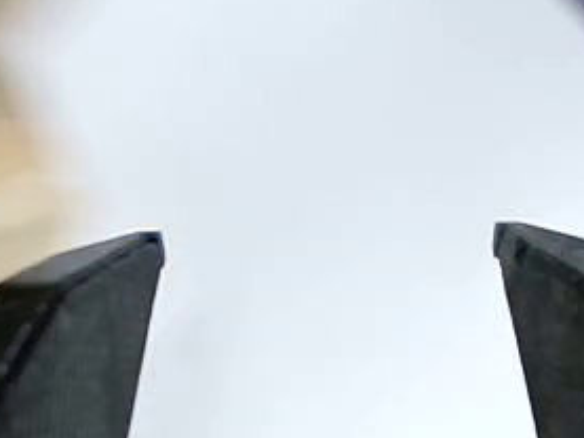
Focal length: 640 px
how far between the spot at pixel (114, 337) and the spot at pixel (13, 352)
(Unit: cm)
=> 2.3 cm
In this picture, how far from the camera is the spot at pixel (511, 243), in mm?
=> 96 mm
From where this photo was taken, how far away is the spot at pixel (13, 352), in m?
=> 0.066 m
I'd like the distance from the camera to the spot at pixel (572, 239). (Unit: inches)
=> 3.3 in
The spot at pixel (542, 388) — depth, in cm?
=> 8.6 cm
